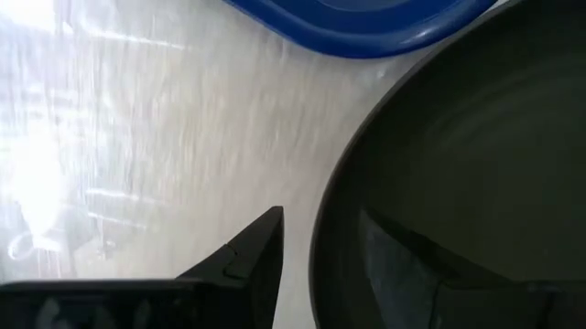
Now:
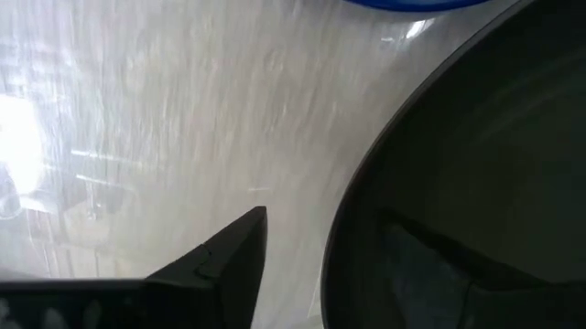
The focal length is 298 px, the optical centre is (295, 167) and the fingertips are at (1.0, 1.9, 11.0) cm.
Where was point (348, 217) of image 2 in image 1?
[328, 218]
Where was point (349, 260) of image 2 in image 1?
[336, 263]
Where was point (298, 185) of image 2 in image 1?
[292, 197]
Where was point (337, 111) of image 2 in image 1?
[319, 134]
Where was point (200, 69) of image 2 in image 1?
[210, 105]
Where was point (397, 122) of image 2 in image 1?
[365, 129]
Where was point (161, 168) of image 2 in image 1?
[176, 187]
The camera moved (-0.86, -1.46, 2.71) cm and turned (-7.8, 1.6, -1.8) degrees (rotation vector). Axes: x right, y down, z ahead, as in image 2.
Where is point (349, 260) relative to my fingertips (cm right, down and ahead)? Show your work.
In image 1: (336, 263)
Lens distortion: small
Corrected for the turn = (336, 263) rotated by (7.8, -1.6, 1.8) degrees = (324, 221)
Disparity in y = 221 - 260 = -39 px
Pixels from centre = 221 - 167 = 54 px
Depth = (focal length * move down - pixels from centre * move ahead) / disparity = (298 * (-1.46) - 54 * 2.71) / (-39) = (-435.08 - 146.34) / (-39) = -581.42 / (-39) = 14.9 cm
Right of the camera = (x - centre x) * depth / focal length = (349 - 295) * 14.9 / 298 = 2.7 cm
Down from the camera = (y - centre y) * depth / focal length = (260 - 167) * 14.9 / 298 = 4.7 cm
From the fingertips = (right, down, depth) - fingertips = (2.7, 4.7, 14.9) - (1.0, 1.9, 11.0) = (1.7, 2.8, 3.9) cm
Is that point where the fingertips would close? no
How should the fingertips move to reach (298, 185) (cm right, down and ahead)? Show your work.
In image 1: (292, 197)
Lens distortion: small
Corrected for the turn = (292, 197) rotated by (7.8, -1.6, 1.8) degrees = (283, 156)
Disparity in y = 156 - 185 = -29 px
Pixels from centre = 156 - 167 = -11 px
Depth = (focal length * move down - pixels from centre * move ahead) / disparity = (298 * (-1.46) - (-11) * 2.71) / (-29) = (-435.08 - (-29.81)) / (-29) = -405.27 / (-29) = 14.0 cm
Right of the camera = (x - centre x) * depth / focal length = (298 - 295) * 14.0 / 298 = 0.1 cm
Down from the camera = (y - centre y) * depth / focal length = (185 - 167) * 14.0 / 298 = 0.8 cm
From the fingertips = (right, down, depth) - fingertips = (0.1, 0.8, 14.0) - (1.0, 1.9, 11.0) = (-0.9, -1.1, 3.0) cm
Is that point where the fingertips would close? no
